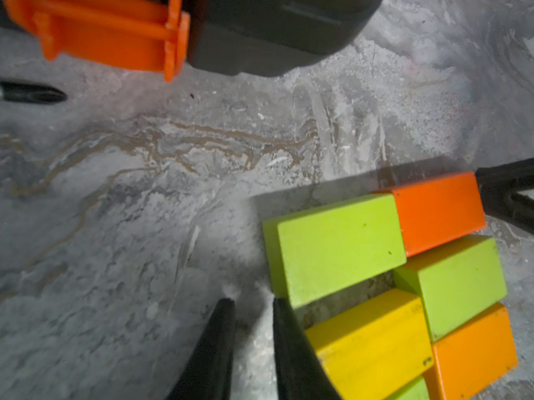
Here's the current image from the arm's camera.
pre-approach TCP alignment for the lime brick at 413,394 ... right 6.6 centimetres and down 3.8 centimetres
the green brick at 334,244 forward offset from the jaw tips along the tool axis ... 1.4 centimetres
the yellow block at 372,349 side relative to gripper (left/right) ... right
lateral correction for the green brick at 334,244 ... right
up-down alignment to the green brick at 334,244, tool frame ... up 1.9 centimetres
